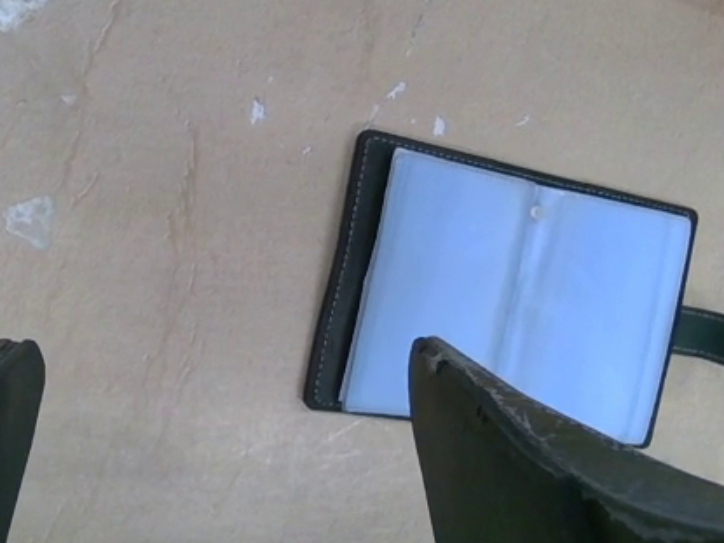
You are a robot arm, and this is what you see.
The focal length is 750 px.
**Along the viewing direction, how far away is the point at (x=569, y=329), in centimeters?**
31.3 cm

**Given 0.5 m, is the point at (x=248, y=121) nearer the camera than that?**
Yes

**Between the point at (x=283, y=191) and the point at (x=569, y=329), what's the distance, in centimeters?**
13.0 cm

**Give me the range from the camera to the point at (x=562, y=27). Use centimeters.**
30.3 cm

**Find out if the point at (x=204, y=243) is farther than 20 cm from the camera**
Yes

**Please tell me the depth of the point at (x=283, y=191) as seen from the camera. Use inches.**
10.5 in

